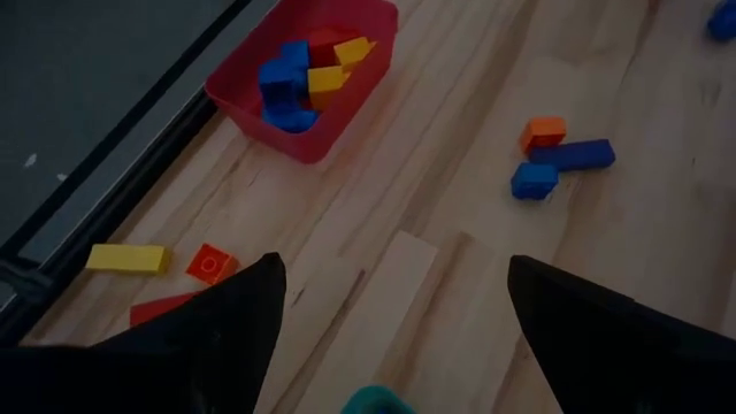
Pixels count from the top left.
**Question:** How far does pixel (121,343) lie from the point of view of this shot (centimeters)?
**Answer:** 5.8 cm

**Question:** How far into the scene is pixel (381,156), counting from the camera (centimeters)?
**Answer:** 38.8 cm

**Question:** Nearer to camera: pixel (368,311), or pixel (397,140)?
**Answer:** pixel (368,311)

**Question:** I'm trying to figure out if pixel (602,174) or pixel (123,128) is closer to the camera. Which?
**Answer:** pixel (602,174)

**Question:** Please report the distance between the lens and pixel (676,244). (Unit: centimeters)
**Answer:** 33.3 cm

